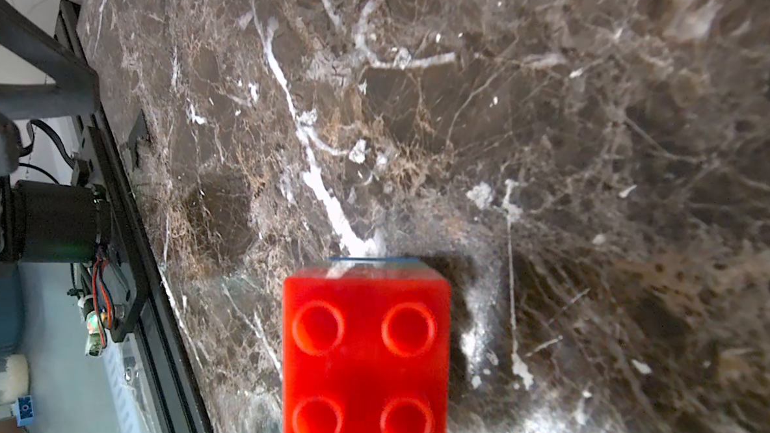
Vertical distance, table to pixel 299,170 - 0 mm
